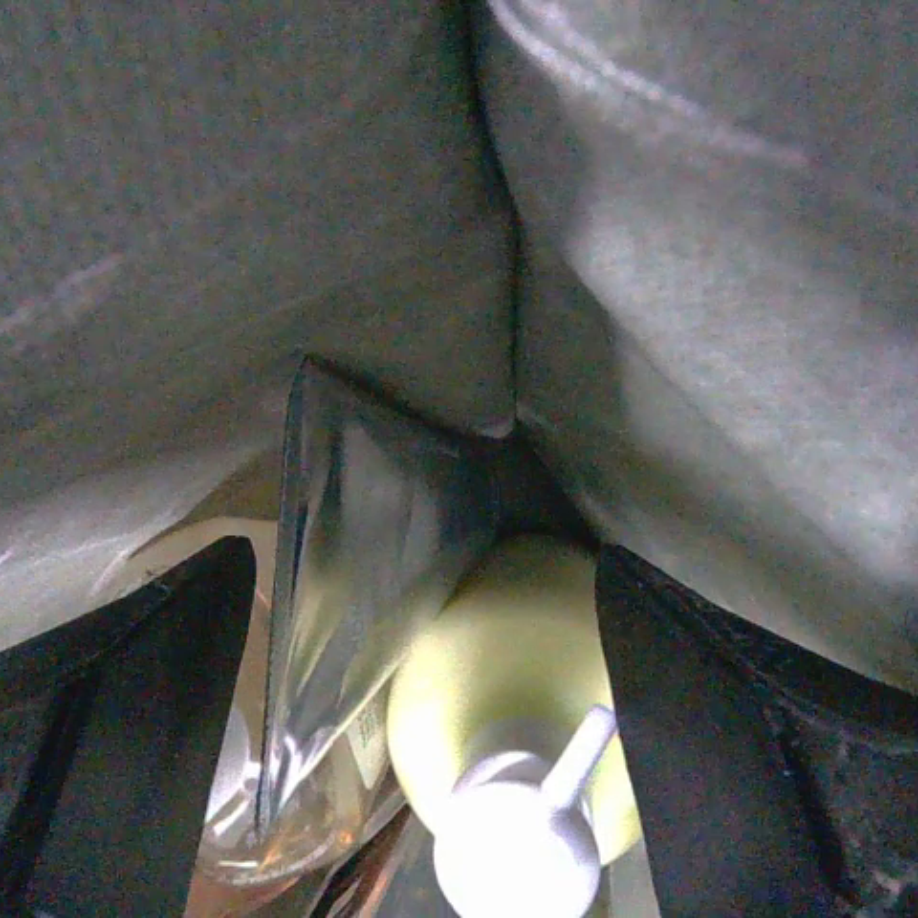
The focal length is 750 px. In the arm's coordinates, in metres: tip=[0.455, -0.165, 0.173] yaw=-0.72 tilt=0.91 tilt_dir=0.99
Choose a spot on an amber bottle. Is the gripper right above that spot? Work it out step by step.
Amber bottle: pixel (322, 813)
Spot straight below the gripper: (470, 541)
Offset right in the image: about -0.033 m
Offset up in the image: about -0.064 m
Image right, in the arm's axes = (cos(yaw), sin(yaw)) = (cos(-0.72), sin(-0.72)) = (0.752, -0.659)
Image up, in the arm's axes = (-sin(yaw), cos(yaw)) = (0.659, 0.752)
Move = offset right * image right + offset up * image up = -0.033 * (0.752, -0.659) + (-0.064) * (0.659, 0.752) = (-0.067, -0.026) m
Target = tip + move = (0.455, -0.165) + (-0.067, -0.026) = (0.388, -0.191) m
Distance to move = sqrt((-0.067)^2 + (-0.026)^2) = 0.072 m
Lined up (within 0.02 m)? 0.072 >= 0.02, so no
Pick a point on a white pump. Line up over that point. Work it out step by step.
White pump: pixel (517, 853)
Spot straight below the gripper: (470, 541)
Offset right in the image: about 0.016 m
Offset up in the image: about -0.052 m
Image right, in the arm's axes = (cos(yaw), sin(yaw)) = (cos(-0.72), sin(-0.72)) = (0.752, -0.659)
Image up, in the arm's axes = (-sin(yaw), cos(yaw)) = (0.659, 0.752)
Move = offset right * image right + offset up * image up = 0.016 * (0.752, -0.659) + (-0.052) * (0.659, 0.752) = (-0.022, -0.050) m
Target = tip + move = (0.455, -0.165) + (-0.022, -0.050) = (0.433, -0.215) m
Distance to move = sqrt((-0.022)^2 + (-0.050)^2) = 0.055 m
Lined up to begin with (within 0.02 m)? 0.055 >= 0.02, so no
